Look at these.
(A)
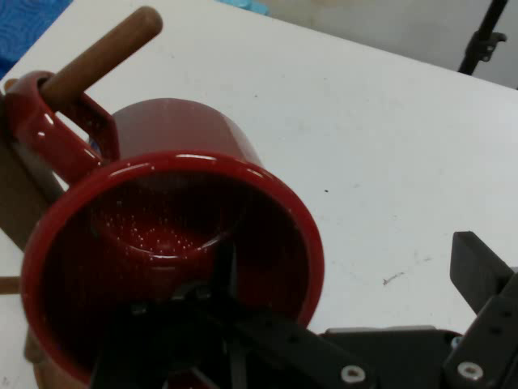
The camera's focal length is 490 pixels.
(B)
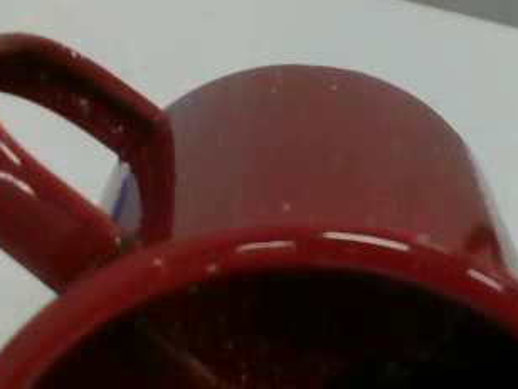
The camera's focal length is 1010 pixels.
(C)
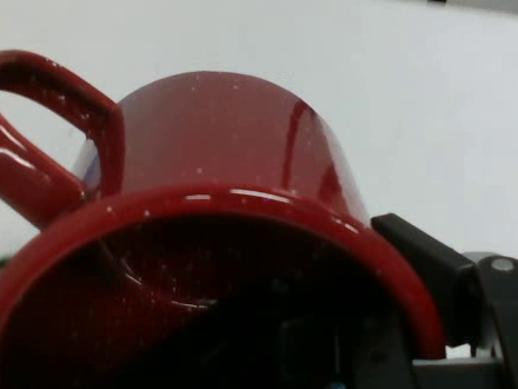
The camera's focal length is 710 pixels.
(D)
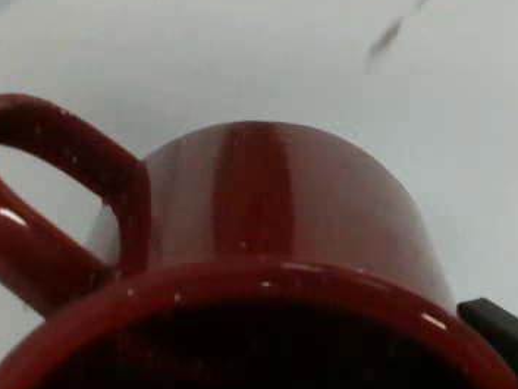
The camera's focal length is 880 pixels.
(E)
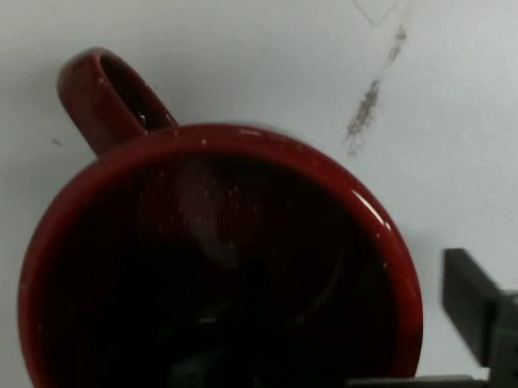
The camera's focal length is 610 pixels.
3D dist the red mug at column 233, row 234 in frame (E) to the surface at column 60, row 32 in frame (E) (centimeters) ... 8.9
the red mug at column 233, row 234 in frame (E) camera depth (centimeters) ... 20.7
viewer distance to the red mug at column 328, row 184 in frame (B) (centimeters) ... 13.6
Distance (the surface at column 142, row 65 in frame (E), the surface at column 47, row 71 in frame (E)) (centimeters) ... 3.2
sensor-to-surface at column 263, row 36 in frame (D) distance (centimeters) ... 41.5
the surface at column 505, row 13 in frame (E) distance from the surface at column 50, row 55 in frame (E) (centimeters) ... 15.1
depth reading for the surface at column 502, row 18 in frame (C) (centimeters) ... 61.4
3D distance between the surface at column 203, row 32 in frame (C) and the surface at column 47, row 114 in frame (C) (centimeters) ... 15.0
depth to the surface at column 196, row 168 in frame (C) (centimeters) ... 13.1
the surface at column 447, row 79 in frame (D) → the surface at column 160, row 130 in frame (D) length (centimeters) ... 13.5
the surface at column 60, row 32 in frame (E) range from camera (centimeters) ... 20.7
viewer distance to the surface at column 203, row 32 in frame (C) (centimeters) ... 61.6
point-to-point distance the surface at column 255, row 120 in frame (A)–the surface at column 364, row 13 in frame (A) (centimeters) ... 65.3
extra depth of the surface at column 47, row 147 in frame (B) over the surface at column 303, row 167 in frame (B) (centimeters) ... 41.5
